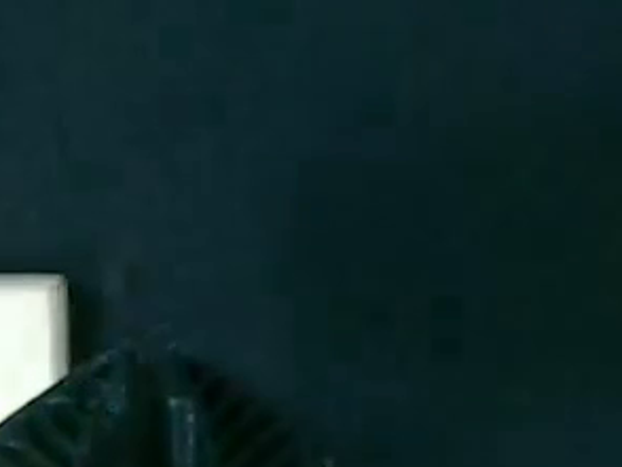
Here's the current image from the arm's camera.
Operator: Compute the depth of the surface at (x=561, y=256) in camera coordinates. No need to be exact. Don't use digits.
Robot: Fifteen centimetres.
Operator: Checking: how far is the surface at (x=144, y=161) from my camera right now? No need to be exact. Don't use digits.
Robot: Fourteen centimetres.
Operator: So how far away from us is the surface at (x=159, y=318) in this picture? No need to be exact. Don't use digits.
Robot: Fifteen centimetres.
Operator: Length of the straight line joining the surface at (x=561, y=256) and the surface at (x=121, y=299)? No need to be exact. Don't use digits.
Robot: Seven centimetres.
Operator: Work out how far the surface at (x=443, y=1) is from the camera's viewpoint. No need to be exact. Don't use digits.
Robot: Fourteen centimetres.
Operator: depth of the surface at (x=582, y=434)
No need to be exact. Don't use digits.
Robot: Fifteen centimetres.
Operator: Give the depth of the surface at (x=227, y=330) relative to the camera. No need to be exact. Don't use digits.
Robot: Fifteen centimetres.
